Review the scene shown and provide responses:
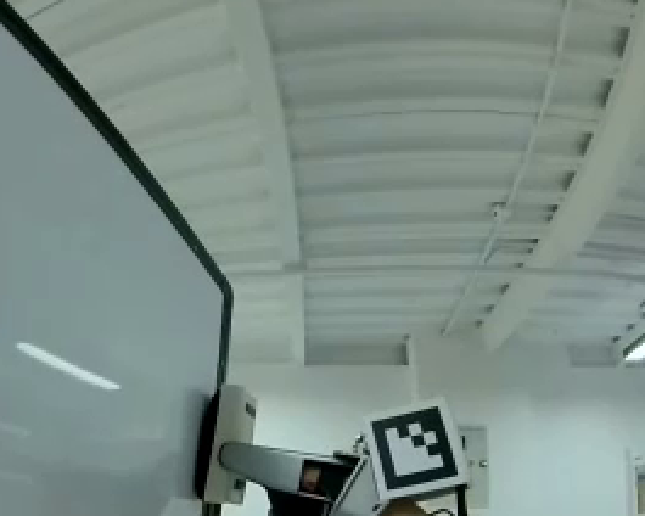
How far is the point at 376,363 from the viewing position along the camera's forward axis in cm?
340.5

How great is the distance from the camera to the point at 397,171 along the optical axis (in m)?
1.99

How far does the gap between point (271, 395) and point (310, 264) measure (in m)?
1.30

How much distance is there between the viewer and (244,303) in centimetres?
279.0

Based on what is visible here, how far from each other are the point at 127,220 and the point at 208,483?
24.1 cm

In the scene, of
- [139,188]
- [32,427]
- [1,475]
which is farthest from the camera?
[139,188]

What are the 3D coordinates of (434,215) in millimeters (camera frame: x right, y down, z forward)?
(619, -241, 2249)

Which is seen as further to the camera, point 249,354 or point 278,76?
point 249,354

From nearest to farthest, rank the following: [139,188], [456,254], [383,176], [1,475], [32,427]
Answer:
[1,475]
[32,427]
[139,188]
[383,176]
[456,254]

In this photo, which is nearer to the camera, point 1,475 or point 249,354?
point 1,475

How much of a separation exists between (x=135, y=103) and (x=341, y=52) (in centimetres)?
85.2

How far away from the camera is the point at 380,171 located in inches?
77.84

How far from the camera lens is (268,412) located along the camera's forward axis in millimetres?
2962

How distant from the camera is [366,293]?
112.51 inches

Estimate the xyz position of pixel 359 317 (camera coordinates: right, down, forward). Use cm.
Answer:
(30.2, 46.6, 313.3)

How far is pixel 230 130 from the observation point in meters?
1.67

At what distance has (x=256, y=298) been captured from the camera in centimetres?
274.8

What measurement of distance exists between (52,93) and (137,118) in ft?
5.04

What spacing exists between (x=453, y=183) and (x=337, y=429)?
76.88 inches

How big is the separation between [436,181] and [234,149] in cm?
100.9

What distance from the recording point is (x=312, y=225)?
2.23m

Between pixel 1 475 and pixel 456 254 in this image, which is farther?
pixel 456 254

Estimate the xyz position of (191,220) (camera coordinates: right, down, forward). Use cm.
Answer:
(-73.0, -24.1, 209.2)
